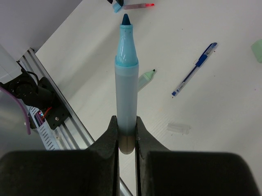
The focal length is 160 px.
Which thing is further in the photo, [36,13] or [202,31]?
[36,13]

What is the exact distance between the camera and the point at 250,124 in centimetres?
28.3

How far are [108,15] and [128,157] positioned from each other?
44.8 cm

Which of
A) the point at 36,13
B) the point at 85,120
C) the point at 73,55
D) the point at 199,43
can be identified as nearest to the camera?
the point at 199,43

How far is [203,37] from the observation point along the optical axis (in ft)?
1.22

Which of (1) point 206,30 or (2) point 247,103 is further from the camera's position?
(1) point 206,30

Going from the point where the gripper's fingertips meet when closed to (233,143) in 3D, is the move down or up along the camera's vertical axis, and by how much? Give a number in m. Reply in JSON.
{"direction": "down", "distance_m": 0.060}

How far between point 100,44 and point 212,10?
31.7cm

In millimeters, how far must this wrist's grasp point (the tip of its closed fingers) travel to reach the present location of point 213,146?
226

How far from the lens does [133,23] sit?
0.47m

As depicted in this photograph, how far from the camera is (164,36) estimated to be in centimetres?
41.5

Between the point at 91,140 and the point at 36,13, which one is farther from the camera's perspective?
the point at 36,13

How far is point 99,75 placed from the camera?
46.2 centimetres

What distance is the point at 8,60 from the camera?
0.35 metres

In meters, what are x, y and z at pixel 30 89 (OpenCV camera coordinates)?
(-0.254, -0.024, 0.402)

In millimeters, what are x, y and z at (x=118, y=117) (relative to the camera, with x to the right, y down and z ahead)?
(-8, 13, 113)

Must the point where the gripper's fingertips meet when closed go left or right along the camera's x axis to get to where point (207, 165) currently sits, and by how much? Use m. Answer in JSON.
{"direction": "right", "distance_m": 0.018}

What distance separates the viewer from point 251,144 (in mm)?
274

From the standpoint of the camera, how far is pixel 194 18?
1.298 ft

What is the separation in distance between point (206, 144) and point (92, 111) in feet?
0.93

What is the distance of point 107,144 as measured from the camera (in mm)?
85

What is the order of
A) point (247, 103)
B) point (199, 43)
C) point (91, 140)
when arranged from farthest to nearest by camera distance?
point (91, 140), point (199, 43), point (247, 103)

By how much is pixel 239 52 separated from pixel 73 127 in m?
0.43

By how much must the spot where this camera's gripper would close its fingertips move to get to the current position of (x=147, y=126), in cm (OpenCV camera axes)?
(4.1, 4.2, 20.9)

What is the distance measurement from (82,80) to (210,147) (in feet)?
1.24

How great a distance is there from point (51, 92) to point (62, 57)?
0.457 ft

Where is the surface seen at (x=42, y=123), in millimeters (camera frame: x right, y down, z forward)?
(-271, 77, 491)
